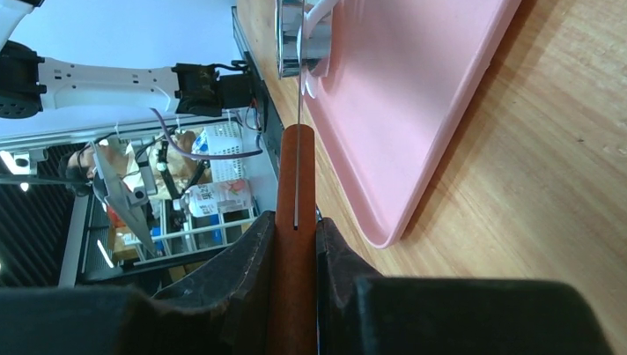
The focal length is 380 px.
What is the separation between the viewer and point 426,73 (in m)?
0.184

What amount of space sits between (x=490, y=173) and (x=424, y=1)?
86mm

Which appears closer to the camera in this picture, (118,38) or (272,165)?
(272,165)

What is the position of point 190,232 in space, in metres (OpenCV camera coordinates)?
(-1.481, 0.670, 4.551)

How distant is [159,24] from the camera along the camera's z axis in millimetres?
879

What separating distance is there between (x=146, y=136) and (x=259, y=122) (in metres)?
0.478

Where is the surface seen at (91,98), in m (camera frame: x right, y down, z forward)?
(-0.342, -0.122, 0.577)

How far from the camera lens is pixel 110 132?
999mm

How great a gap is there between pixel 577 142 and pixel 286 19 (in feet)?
0.758

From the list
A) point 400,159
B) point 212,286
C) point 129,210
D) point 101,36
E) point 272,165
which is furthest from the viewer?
point 129,210

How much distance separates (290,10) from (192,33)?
0.723m

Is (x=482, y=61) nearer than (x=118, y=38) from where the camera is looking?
Yes

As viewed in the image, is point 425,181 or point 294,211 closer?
point 294,211

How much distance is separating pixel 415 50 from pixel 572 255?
0.385 ft

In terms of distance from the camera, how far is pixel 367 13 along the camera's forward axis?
0.771 feet

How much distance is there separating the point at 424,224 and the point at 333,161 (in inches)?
4.76

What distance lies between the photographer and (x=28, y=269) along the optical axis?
3.956m

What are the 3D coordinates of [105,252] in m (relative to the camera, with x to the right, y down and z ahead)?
(-2.594, 0.933, 4.670)

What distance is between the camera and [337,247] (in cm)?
10.7

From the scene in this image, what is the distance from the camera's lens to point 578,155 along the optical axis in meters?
0.118

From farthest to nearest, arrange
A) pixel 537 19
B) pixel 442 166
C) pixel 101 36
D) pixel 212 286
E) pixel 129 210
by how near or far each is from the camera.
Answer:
pixel 129 210 → pixel 101 36 → pixel 442 166 → pixel 537 19 → pixel 212 286

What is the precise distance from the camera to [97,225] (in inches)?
187.58

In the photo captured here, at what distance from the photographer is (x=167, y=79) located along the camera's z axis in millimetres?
627
